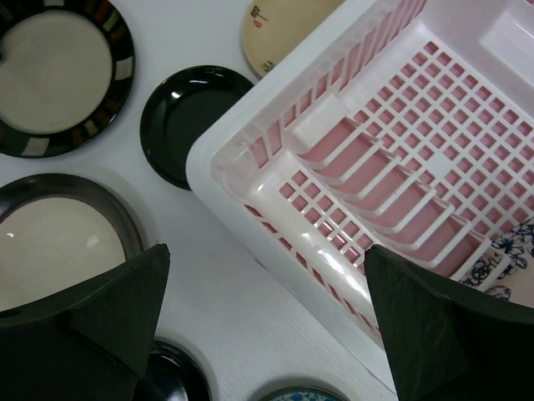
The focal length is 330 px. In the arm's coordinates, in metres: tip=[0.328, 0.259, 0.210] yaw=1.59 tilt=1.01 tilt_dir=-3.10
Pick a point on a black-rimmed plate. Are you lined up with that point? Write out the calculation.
Black-rimmed plate: at (68, 62)
Spot straight below the gripper: (273, 253)
Gap right in the picture ≈ -0.263 m
Gap up in the picture ≈ 0.244 m
Picture right, in the arm's axes = (cos(yaw), sin(yaw)) = (cos(1.59), sin(1.59)) = (-0.019, 1.000)
Picture up, in the arm's axes = (-sin(yaw), cos(yaw)) = (-1.000, -0.019)
Move = gap right × picture right + gap up × picture up = -0.263 × (-0.019, 1.000) + 0.244 × (-1.000, -0.019) = (-0.239, -0.268) m
Target = tip + move = (0.328, 0.259) + (-0.239, -0.268) = (0.089, -0.009) m
Length of the move = √((-0.239)² + (-0.268)²) = 0.359 m
Lined up (within 0.02 m)? 0.359 ≥ 0.02, so no
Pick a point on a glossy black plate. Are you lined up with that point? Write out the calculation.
Glossy black plate: at (184, 106)
Spot straight below the gripper: (273, 253)
Gap right in the picture ≈ -0.110 m
Gap up in the picture ≈ 0.177 m
Picture right, in the arm's axes = (cos(yaw), sin(yaw)) = (cos(1.59), sin(1.59)) = (-0.019, 1.000)
Picture up, in the arm's axes = (-sin(yaw), cos(yaw)) = (-1.000, -0.019)
Move = gap right × picture right + gap up × picture up = -0.110 × (-0.019, 1.000) + 0.177 × (-1.000, -0.019) = (-0.175, -0.113) m
Target = tip + move = (0.328, 0.259) + (-0.175, -0.113) = (0.153, 0.146) m
Length of the move = √((-0.175)² + (-0.113)²) = 0.208 m
Lined up (within 0.02 m)? 0.208 ≥ 0.02, so no
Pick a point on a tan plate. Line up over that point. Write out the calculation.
Tan plate: at (277, 25)
Spot straight below the gripper: (273, 253)
Gap right in the picture ≈ 0.002 m
Gap up in the picture ≈ 0.280 m
Picture right, in the arm's axes = (cos(yaw), sin(yaw)) = (cos(1.59), sin(1.59)) = (-0.019, 1.000)
Picture up, in the arm's axes = (-sin(yaw), cos(yaw)) = (-1.000, -0.019)
Move = gap right × picture right + gap up × picture up = 0.002 × (-0.019, 1.000) + 0.280 × (-1.000, -0.019) = (-0.280, -0.003) m
Target = tip + move = (0.328, 0.259) + (-0.280, -0.003) = (0.048, 0.256) m
Length of the move = √((-0.280)² + (-0.003)²) = 0.280 m
Lined up to begin with (within 0.02 m)? 0.280 ≥ 0.02, so no
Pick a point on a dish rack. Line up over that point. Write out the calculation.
Dish rack: at (365, 170)
Spot straight below the gripper: (273, 253)
Gap right in the picture ≈ 0.089 m
Gap up in the picture ≈ 0.082 m
Picture right, in the arm's axes = (cos(yaw), sin(yaw)) = (cos(1.59), sin(1.59)) = (-0.019, 1.000)
Picture up, in the arm's axes = (-sin(yaw), cos(yaw)) = (-1.000, -0.019)
Move = gap right × picture right + gap up × picture up = 0.089 × (-0.019, 1.000) + 0.082 × (-1.000, -0.019) = (-0.084, 0.087) m
Target = tip + move = (0.328, 0.259) + (-0.084, 0.087) = (0.244, 0.346) m
Length of the move = √((-0.084)² + 0.087²) = 0.121 m
Lined up to begin with (within 0.02 m)? 0.121 ≥ 0.02, so no
